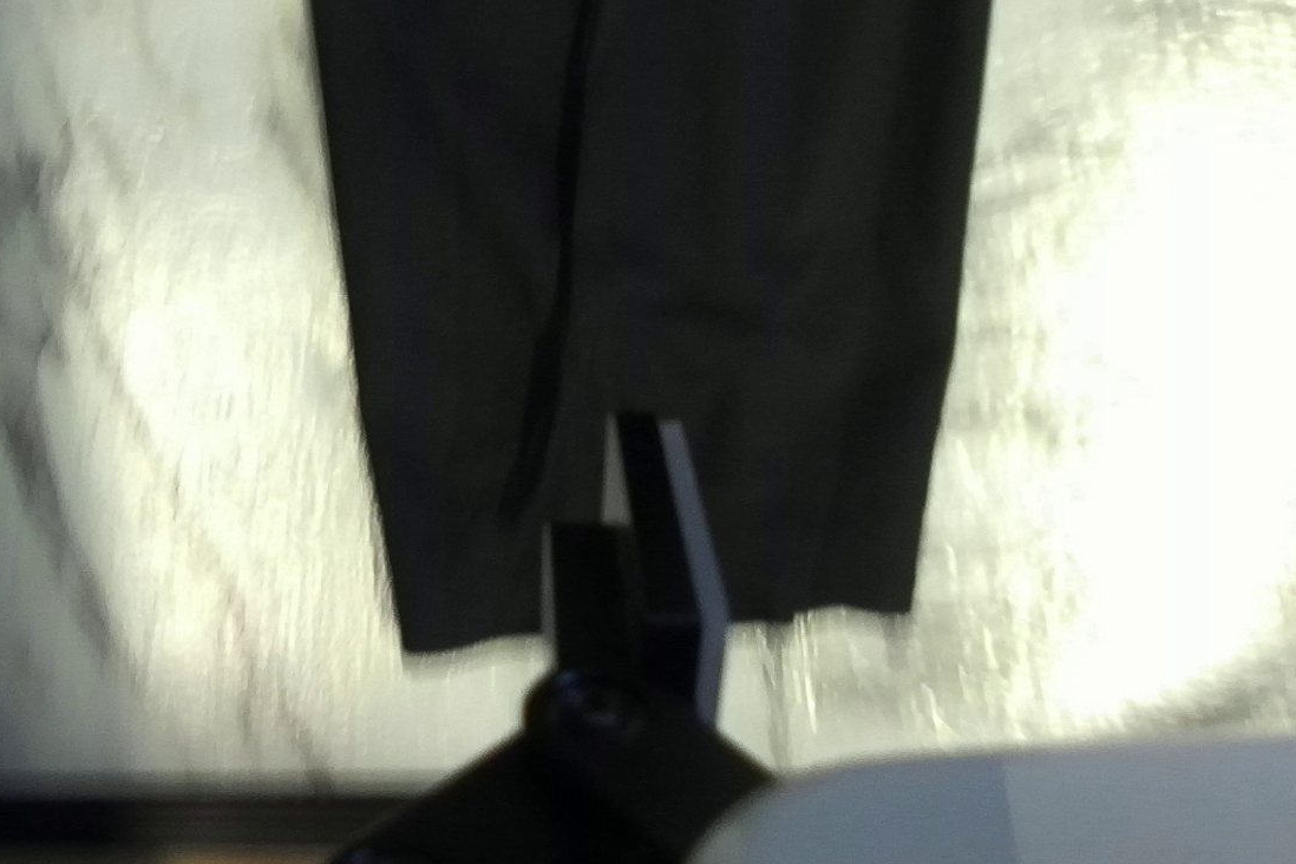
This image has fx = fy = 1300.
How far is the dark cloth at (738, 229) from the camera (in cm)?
41.5
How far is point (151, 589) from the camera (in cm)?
46.9
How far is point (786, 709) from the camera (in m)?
0.47
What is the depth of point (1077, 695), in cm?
45.7
